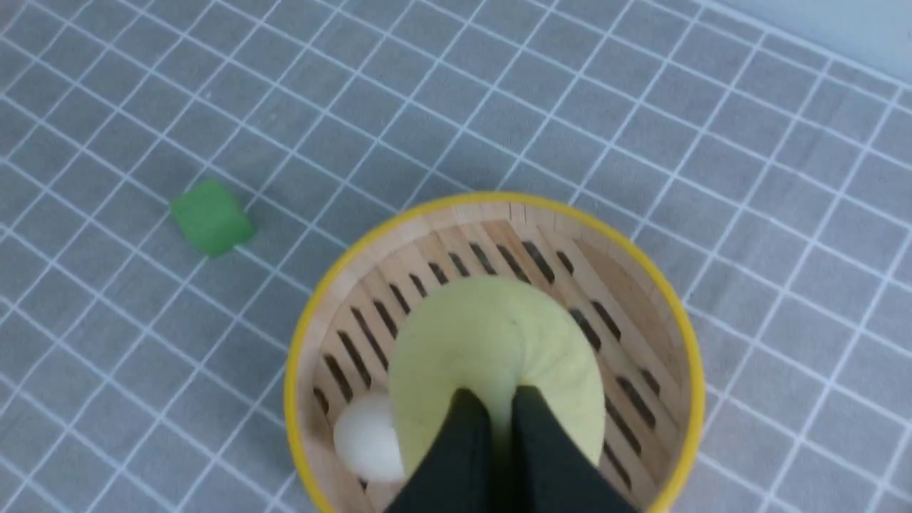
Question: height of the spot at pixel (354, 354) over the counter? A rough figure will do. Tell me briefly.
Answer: Its height is 29 millimetres.

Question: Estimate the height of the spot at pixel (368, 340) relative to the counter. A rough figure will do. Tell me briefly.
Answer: It's 29 millimetres up.

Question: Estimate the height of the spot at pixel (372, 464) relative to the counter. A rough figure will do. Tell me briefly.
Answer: Its height is 58 millimetres.

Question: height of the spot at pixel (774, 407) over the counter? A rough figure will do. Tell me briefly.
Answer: It's 0 millimetres up.

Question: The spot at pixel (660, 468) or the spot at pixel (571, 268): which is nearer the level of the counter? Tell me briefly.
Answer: The spot at pixel (571, 268) is lower.

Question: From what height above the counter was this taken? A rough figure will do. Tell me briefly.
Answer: The camera is at 418 millimetres.

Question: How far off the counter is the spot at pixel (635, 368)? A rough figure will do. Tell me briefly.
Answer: Its height is 37 millimetres.

